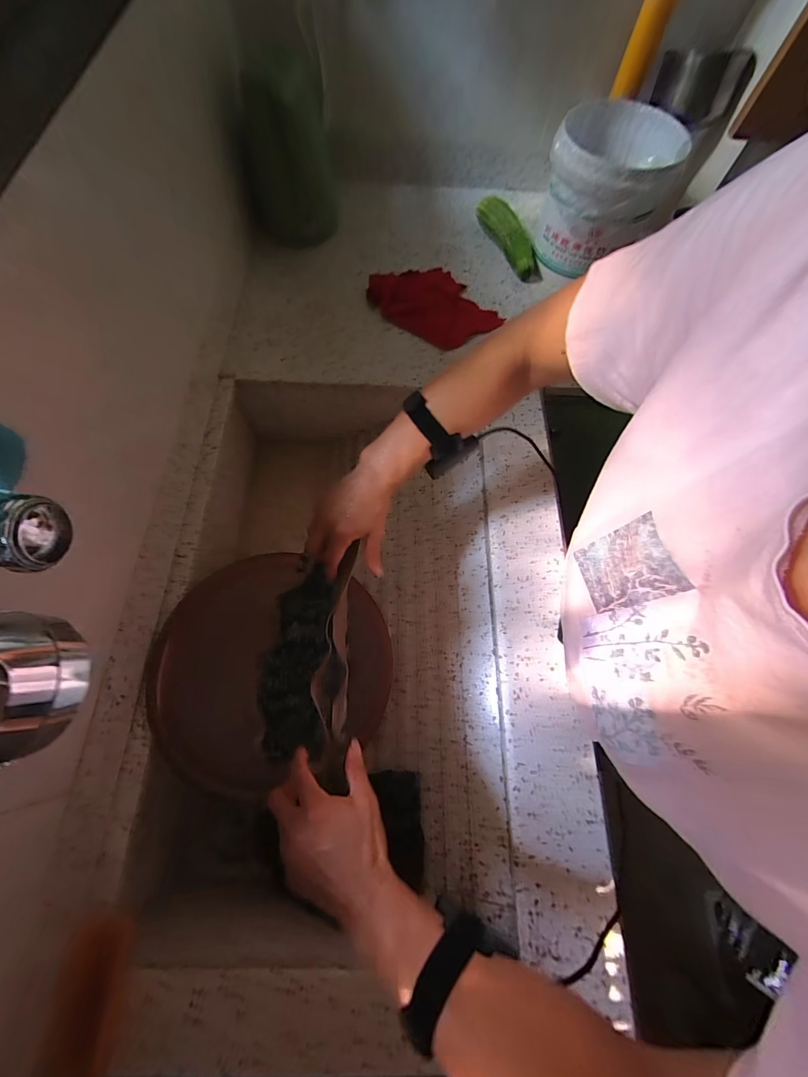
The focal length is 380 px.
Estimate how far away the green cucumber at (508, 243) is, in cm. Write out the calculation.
Opposite edges: (481, 199), (539, 276)
Actual size ≈ 19.8 cm
Size in pixels = sqrt((539 - 481)^2 + (276 - 199)^2) = 96 px
Depth = focal length * actual size / size in pixels = 380 * 19.8 / 96 = 78.4 cm
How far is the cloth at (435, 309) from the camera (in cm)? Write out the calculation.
Opposite edges: (372, 274), (488, 333)
Actual size ≈ 24.8 cm
Size in pixels = sqrt((488 - 372)^2 + (333 - 274)^2) = 130 px
Depth = focal length * actual size / size in pixels = 380 * 24.8 / 130 = 72.5 cm
